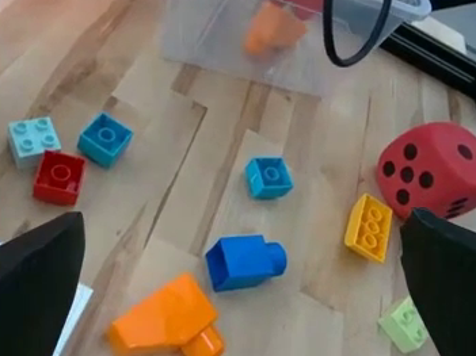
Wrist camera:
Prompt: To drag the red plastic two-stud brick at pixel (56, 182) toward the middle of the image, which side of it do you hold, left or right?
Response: right

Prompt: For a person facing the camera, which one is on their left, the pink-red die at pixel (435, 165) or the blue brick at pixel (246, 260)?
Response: the pink-red die

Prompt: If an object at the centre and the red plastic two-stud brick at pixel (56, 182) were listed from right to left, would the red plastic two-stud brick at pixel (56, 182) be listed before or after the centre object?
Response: after

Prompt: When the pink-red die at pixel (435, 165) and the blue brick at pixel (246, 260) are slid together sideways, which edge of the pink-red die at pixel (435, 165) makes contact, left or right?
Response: left

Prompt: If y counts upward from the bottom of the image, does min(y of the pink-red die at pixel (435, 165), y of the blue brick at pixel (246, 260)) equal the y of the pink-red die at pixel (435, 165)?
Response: no

